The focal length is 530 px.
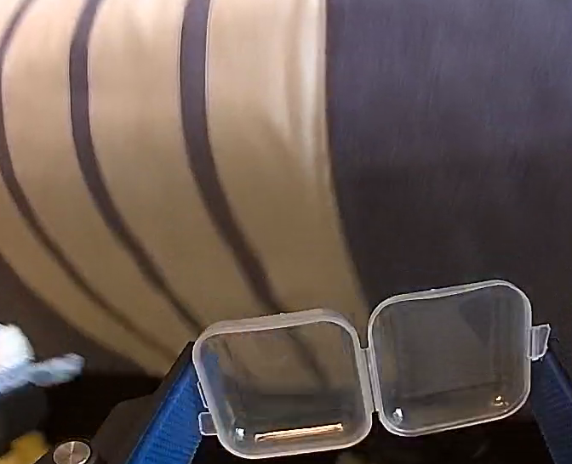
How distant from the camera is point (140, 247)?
226mm

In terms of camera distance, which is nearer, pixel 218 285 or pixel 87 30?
pixel 87 30

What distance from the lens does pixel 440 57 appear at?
0.148 m

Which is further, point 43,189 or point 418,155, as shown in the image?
point 43,189

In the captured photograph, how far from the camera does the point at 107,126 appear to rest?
0.622 ft

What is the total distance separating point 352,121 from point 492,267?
0.071 meters

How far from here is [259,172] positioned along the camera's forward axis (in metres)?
0.178

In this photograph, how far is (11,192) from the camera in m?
0.223

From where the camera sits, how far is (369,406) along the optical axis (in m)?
0.112

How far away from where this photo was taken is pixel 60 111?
195mm

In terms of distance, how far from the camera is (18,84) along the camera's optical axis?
200 millimetres

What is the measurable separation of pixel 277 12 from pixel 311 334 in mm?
110

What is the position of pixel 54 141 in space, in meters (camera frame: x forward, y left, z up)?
(0.201, 0.097, 0.036)

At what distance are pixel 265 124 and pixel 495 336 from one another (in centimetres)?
10.1

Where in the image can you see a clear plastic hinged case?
[369,375]

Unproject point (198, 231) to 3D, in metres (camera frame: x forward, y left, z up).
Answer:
(0.207, 0.035, 0.000)

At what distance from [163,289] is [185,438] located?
0.507 ft

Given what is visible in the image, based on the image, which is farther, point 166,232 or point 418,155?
point 166,232
